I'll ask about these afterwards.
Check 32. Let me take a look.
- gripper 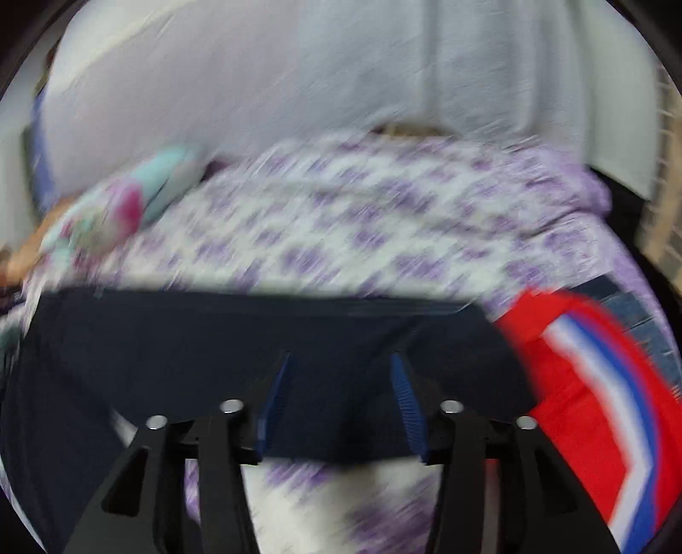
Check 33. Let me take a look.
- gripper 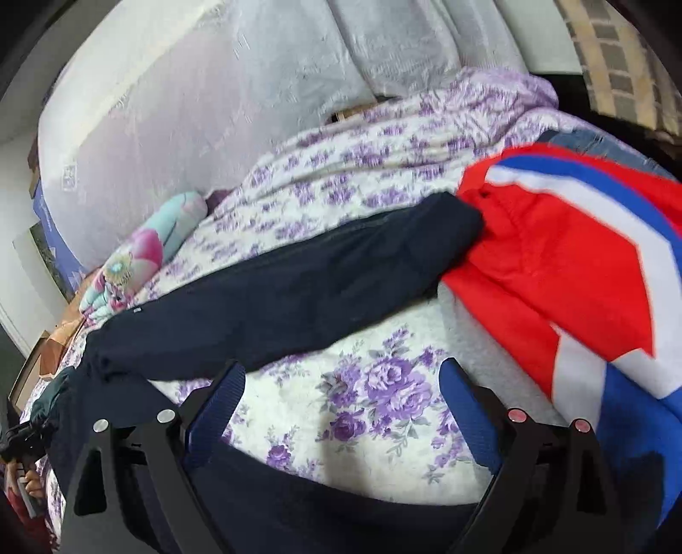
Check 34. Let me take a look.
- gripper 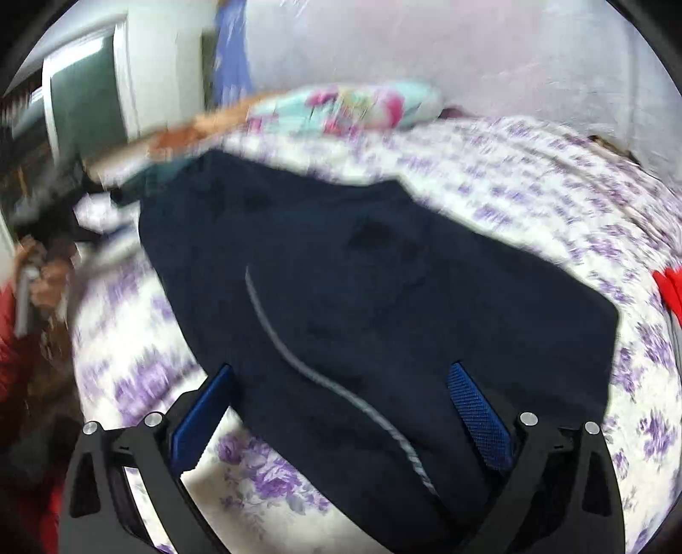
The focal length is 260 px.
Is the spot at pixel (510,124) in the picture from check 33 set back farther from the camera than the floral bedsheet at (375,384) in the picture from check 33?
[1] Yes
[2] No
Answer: 1
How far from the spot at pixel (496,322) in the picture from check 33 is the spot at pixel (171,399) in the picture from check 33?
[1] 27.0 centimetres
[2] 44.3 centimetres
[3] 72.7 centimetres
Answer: 1
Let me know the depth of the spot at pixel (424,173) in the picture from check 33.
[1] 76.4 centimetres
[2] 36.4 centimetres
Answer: 2
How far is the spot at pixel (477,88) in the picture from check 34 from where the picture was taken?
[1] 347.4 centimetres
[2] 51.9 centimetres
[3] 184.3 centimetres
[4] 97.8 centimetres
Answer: 2
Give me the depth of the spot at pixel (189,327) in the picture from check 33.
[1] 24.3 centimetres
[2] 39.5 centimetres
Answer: 1
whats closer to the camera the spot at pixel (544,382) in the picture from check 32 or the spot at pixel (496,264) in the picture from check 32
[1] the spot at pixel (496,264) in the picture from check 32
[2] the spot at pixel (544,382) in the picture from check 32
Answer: 2
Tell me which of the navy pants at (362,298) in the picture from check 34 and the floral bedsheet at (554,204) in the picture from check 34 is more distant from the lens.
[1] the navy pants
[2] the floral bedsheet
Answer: 2
